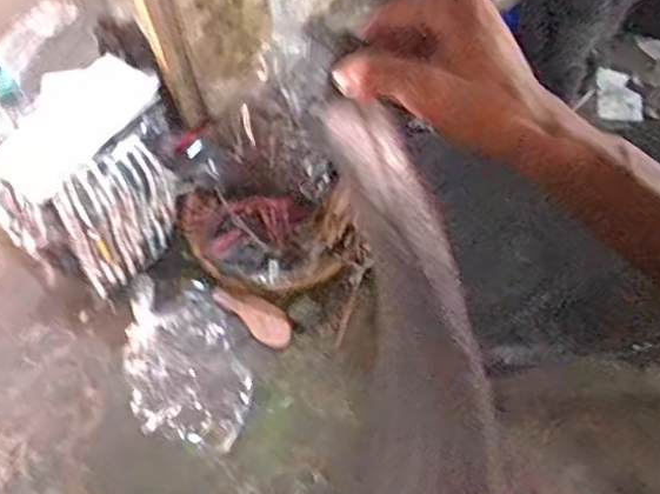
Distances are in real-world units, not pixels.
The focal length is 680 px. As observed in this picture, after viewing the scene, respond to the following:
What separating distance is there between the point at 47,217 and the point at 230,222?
431 mm

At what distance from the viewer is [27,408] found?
1589 millimetres

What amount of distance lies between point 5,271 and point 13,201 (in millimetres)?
196

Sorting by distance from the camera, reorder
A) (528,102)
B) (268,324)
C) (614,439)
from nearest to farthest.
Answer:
(528,102), (614,439), (268,324)

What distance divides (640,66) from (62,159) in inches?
63.45

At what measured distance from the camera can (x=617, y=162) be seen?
1.259 feet

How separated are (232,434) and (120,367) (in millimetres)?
313

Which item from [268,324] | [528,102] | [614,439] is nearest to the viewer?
[528,102]

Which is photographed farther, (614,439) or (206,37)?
(206,37)

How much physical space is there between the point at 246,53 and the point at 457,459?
1.112 metres

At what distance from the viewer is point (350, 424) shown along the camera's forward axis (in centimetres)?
151.6

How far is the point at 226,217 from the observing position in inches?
67.40

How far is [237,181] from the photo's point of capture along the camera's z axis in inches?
66.66

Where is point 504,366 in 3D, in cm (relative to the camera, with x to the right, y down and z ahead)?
(38.5, 26.4, 149.5)

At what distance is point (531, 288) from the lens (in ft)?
4.807

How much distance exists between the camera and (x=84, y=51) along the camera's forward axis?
6.756 feet

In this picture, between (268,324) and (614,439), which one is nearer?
(614,439)

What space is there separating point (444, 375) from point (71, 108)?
1.118 meters

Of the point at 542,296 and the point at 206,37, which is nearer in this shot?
the point at 542,296

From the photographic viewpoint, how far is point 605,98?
1905mm

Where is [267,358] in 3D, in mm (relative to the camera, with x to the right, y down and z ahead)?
(-146, 261, 1596)

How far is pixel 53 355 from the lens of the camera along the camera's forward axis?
166.9cm

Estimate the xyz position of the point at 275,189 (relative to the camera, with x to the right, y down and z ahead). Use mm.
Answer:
(-134, -142, 1684)
